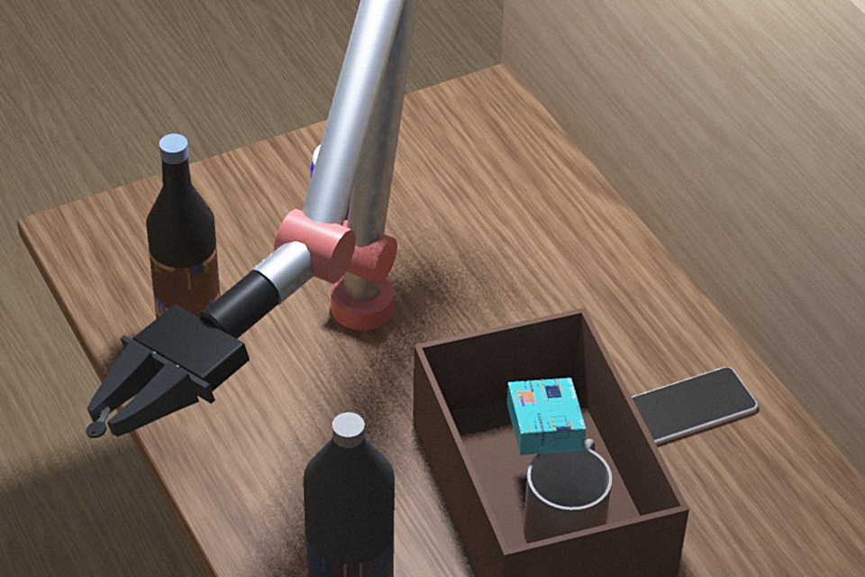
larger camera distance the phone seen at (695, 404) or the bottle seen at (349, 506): the phone
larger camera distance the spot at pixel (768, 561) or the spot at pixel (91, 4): the spot at pixel (91, 4)
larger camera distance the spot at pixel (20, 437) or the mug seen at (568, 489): the spot at pixel (20, 437)
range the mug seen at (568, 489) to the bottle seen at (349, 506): 0.38 meters
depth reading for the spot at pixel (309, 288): 2.49 meters
